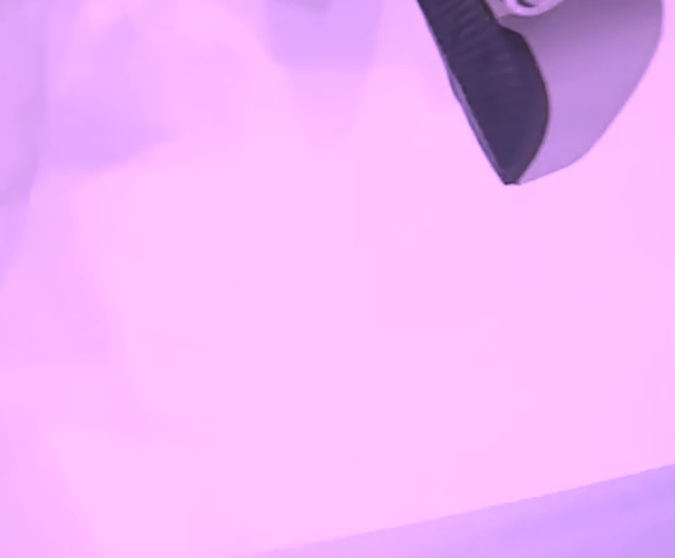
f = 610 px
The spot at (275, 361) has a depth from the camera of 21.8 cm.
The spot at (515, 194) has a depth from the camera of 20.2 cm.
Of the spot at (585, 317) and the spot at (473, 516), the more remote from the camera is the spot at (473, 516).
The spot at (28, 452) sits 22.2 cm from the camera.
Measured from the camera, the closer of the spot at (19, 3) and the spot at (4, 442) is the spot at (19, 3).
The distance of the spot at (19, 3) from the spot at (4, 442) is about 16.1 cm.
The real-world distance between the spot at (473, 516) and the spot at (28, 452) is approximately 111.0 cm.
